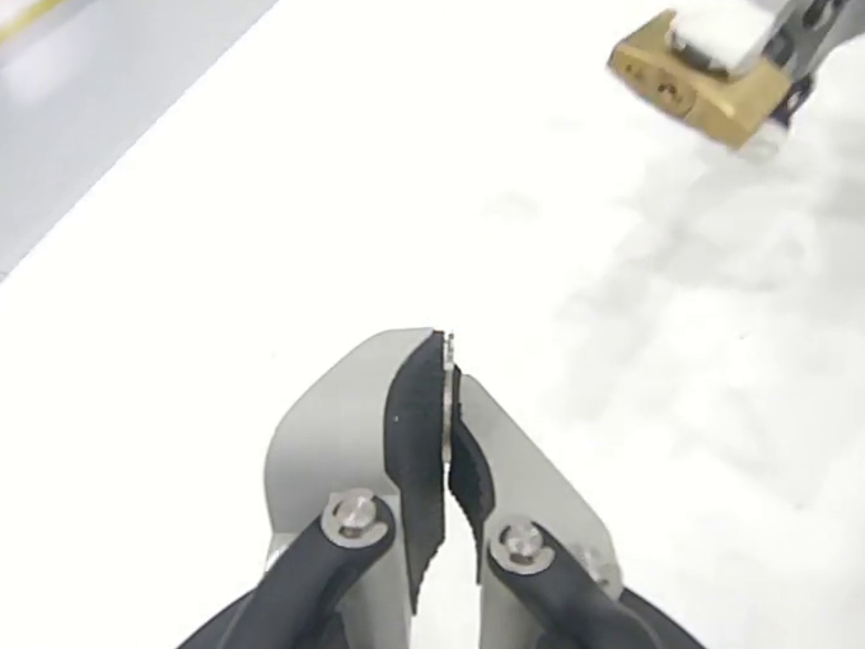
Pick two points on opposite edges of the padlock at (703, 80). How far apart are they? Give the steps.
True size ≈ 4.6 cm
Edge pixels: (623, 37), (770, 116)
Size in the image = √((770 - 623)² + (116 - 37)²) = 167 px
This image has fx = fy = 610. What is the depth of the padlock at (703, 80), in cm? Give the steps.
Distance from the camera = focal length · true size / size in the image = 610 · 4.6 / 167 = 16.8 cm
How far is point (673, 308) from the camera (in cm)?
35.1
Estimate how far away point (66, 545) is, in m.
0.287
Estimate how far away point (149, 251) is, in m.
0.394
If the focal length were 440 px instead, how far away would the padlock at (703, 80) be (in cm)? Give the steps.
Distance from the camera = focal length · true size / size in the image = 440 · 4.6 / 167 = 12.1 cm
